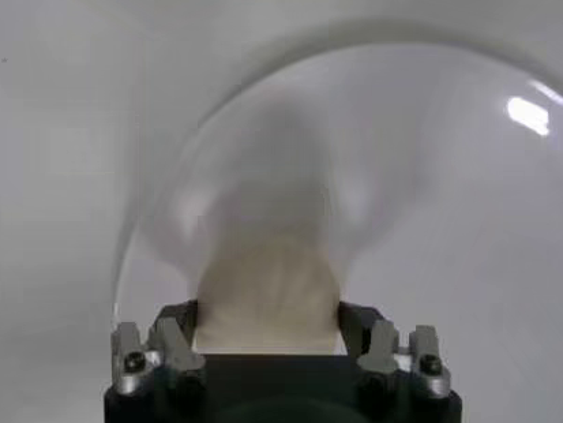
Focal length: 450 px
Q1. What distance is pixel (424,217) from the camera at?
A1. 275 millimeters.

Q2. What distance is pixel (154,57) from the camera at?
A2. 258 millimeters.

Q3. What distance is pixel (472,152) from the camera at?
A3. 274 millimeters.

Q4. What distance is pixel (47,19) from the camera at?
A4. 251 millimeters.

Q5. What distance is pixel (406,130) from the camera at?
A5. 266 millimeters.

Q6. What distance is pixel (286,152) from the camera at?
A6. 256 millimeters.

